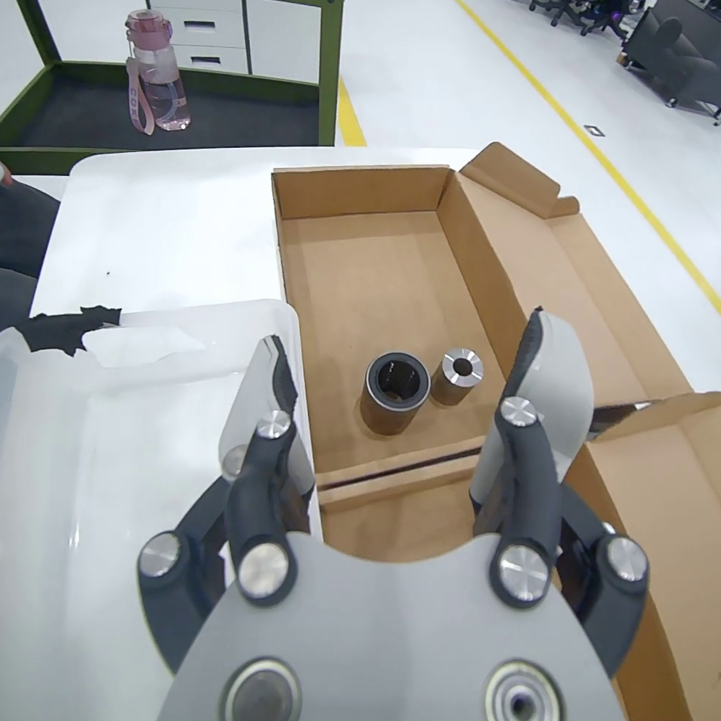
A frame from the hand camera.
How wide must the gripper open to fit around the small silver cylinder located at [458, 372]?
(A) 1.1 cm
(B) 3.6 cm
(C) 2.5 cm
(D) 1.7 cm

B

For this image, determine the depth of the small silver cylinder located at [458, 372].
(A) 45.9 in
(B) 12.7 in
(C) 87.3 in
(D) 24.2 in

B

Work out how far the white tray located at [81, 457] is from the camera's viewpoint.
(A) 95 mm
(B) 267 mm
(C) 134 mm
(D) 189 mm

B

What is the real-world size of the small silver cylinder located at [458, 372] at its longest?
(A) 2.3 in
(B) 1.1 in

A

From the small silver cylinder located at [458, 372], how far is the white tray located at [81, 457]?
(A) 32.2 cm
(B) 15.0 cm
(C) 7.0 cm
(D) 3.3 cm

A

